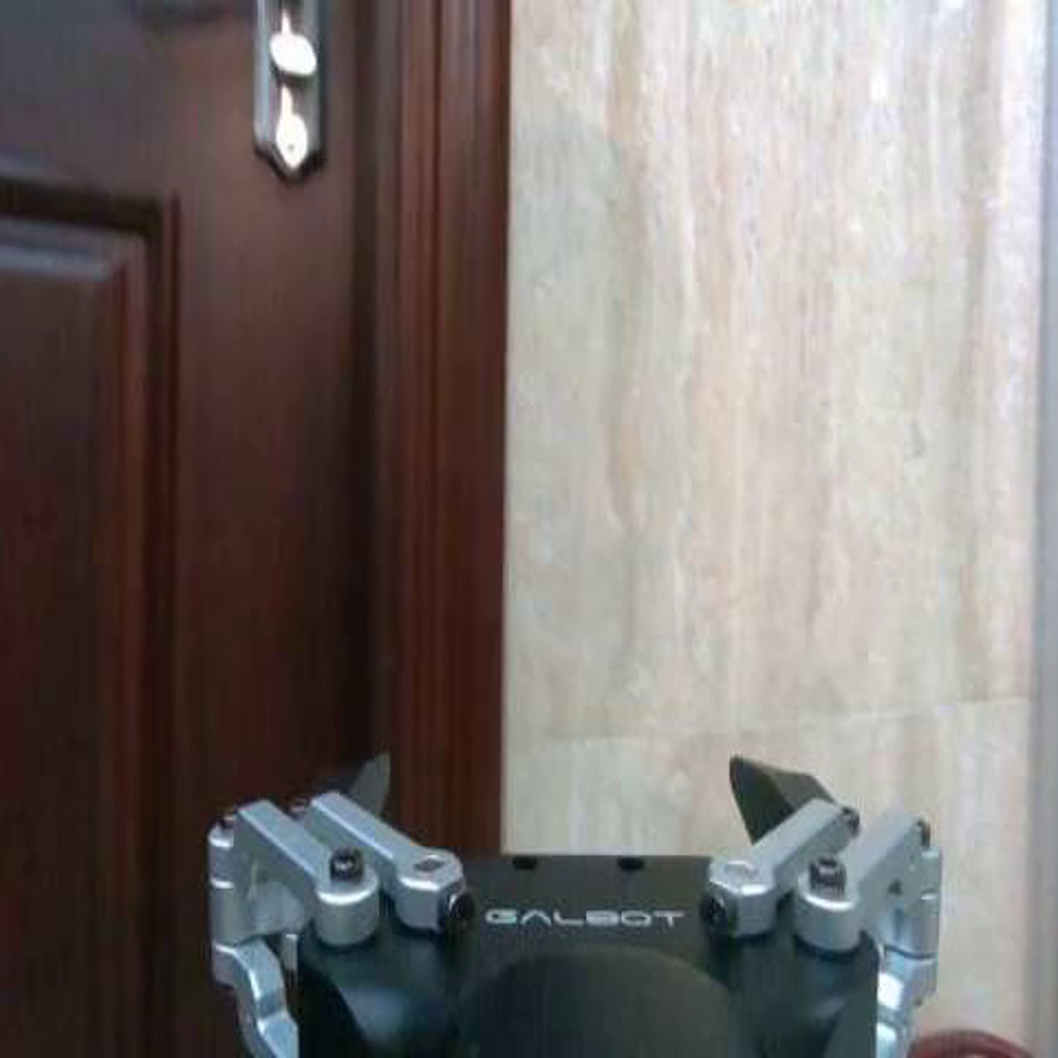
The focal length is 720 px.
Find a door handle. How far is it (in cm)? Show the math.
Pixel: (287, 109)
Edge pixels: (254, 90), (325, 90)
Size in the image = 325 - 254 = 71 px
Physical size: about 4.7 cm
Distance = focal length * physical size / size in the image = 720 * 4.7 / 71 = 47.7 cm
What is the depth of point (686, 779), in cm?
50.3
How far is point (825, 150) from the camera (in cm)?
54.2
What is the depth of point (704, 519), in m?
0.507
